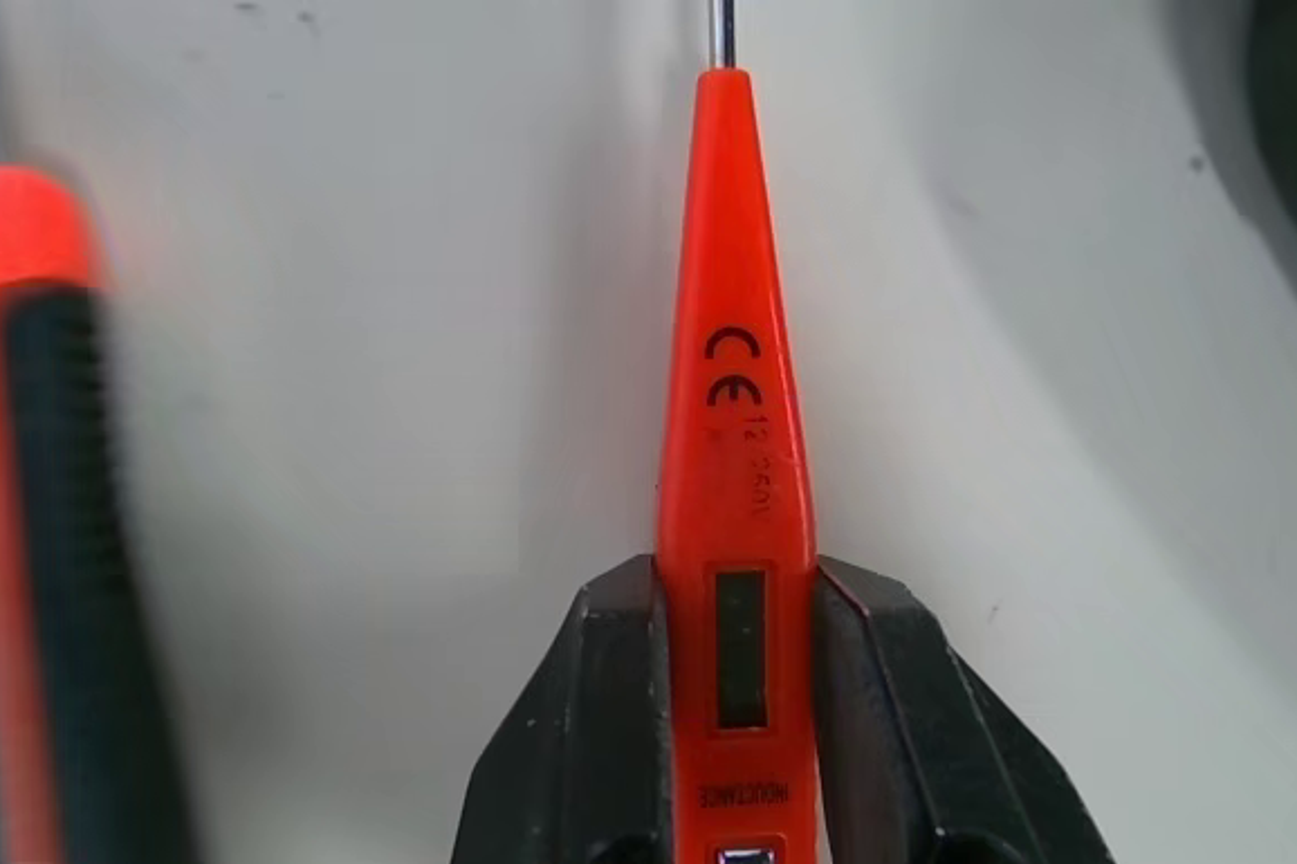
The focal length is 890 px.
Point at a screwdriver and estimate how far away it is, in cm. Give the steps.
Location: (734, 494)
Endpoints: (658, 518), (811, 518)
Size in the image = 811 - 658 = 153 px
Actual size ≈ 1.5 cm
Depth = focal length * actual size / size in the image = 890 * 1.5 / 153 = 8.7 cm
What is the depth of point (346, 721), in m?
0.102
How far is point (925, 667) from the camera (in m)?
0.072
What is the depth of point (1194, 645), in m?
0.113
